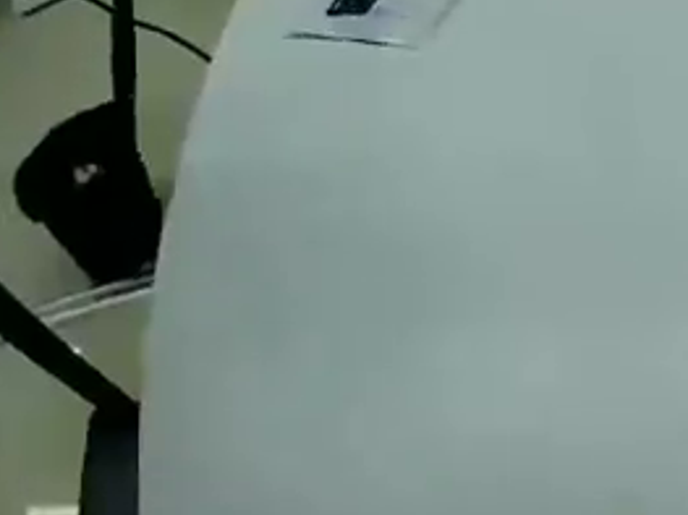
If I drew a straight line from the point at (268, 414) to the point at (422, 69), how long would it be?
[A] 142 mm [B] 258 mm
[A] 142 mm
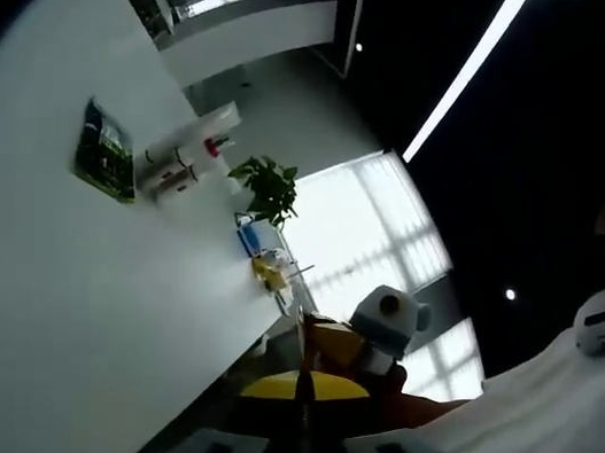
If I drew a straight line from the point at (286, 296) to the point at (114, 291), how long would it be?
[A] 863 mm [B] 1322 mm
[B] 1322 mm
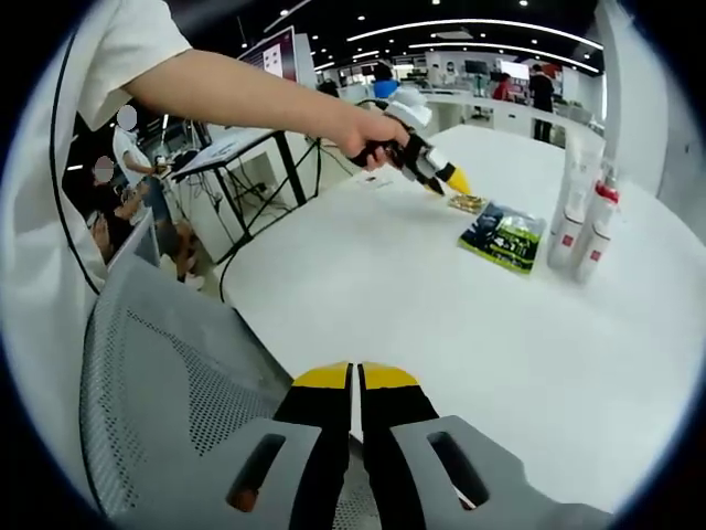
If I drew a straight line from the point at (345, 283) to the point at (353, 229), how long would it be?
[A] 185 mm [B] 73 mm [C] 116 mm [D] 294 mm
[C] 116 mm
